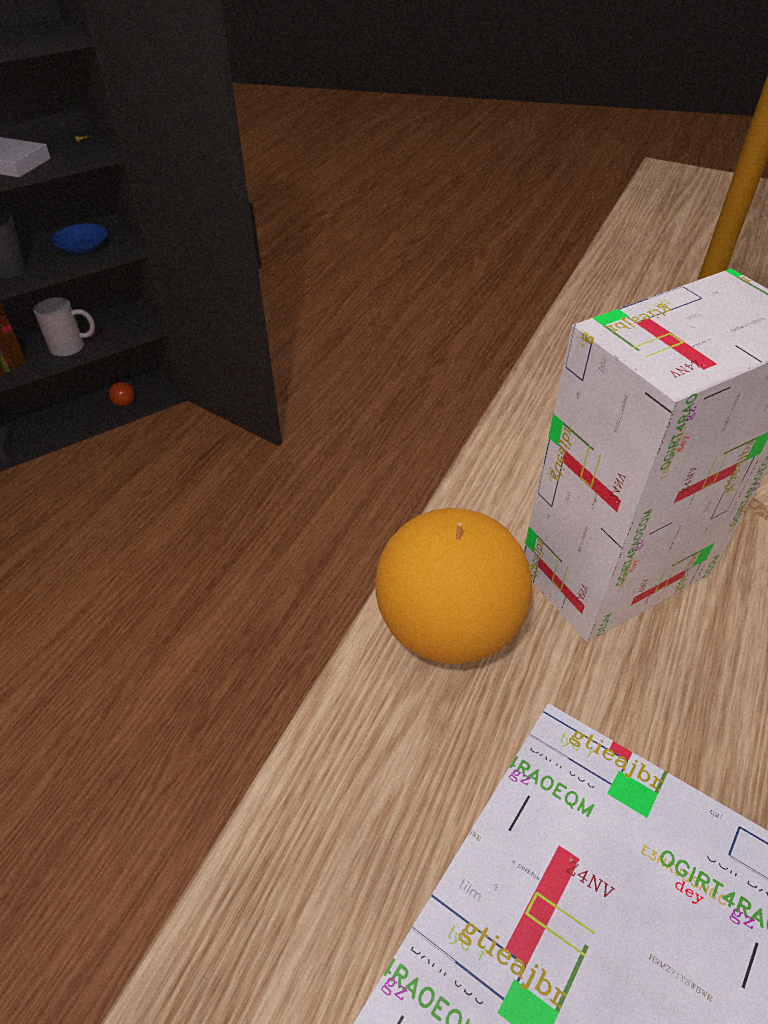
What's the camera's distance to the box at (651, 450)? Measure in centimeters.

About 30.2 centimetres.

Answer this for the image: the point at (734, 1010) closer to the camera than the point at (548, 444)?

Yep.

Is the point at (455, 626) less than 20 centimetres out from the lens?

Nope.

How much is the distance from the box at (651, 450) to the point at (734, 1010)? Measure in centimeters.

About 22.6 centimetres.

I'd like the distance from the camera to the point at (230, 878). Measure in centimeters.

About 32.2 centimetres.

